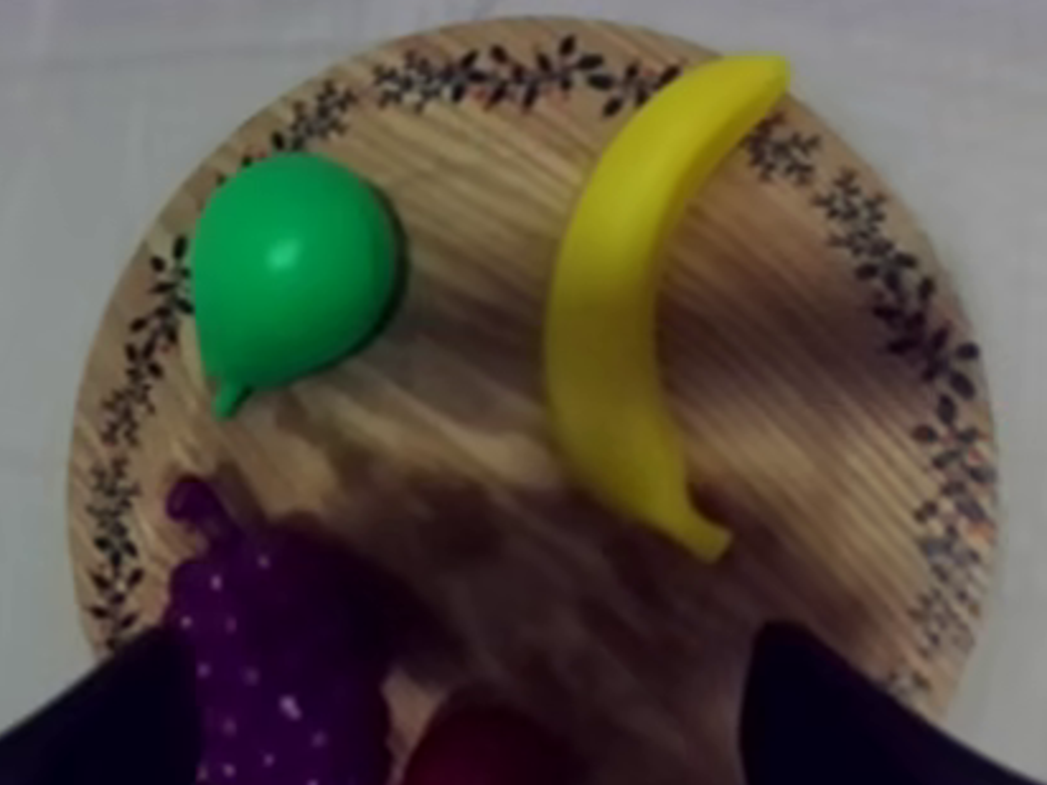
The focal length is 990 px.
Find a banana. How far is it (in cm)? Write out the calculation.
Pixel: (613, 428)
Opposite edges: (625, 513), (682, 78)
Size in the image = sqrt((682 - 625)^2 + (513 - 78)^2) = 439 px
True size ≈ 12.5 cm
Distance from the camera = focal length * true size / size in the image = 990 * 12.5 / 439 = 28.2 cm
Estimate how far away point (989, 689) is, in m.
0.274
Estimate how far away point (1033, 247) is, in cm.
27.6
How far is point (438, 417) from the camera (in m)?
0.309
